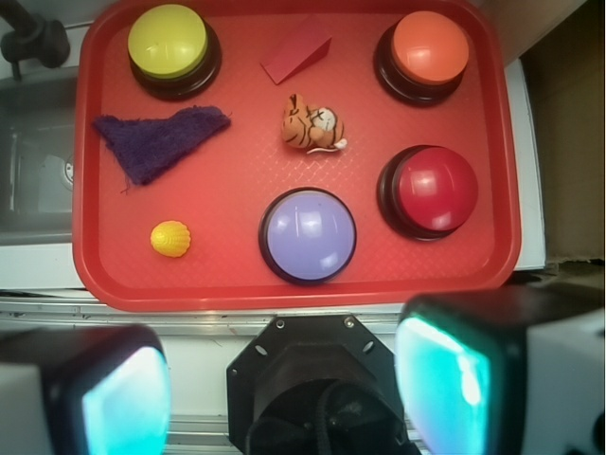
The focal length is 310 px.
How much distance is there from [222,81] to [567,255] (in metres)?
0.395

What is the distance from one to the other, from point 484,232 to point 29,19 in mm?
506

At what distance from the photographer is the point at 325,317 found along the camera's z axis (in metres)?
0.273

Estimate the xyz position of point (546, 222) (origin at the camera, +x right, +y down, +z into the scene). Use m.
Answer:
(0.279, -0.011, 0.317)

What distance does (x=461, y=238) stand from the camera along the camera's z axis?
0.308m

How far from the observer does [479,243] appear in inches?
12.18

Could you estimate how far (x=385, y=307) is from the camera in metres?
0.292

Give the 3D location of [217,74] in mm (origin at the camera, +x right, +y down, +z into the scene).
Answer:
(-72, -162, 315)

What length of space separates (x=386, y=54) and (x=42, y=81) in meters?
0.369

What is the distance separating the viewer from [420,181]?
0.897ft

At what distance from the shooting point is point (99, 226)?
30.3cm

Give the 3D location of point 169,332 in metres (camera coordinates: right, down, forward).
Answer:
(-0.113, 0.095, 0.294)

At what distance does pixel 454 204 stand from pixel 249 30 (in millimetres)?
270

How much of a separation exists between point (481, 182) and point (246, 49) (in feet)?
0.917

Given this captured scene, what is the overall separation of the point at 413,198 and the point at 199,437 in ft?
0.979

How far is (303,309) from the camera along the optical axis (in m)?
0.281

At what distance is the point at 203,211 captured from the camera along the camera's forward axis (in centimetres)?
30.6

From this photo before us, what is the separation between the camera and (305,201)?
26.8 centimetres
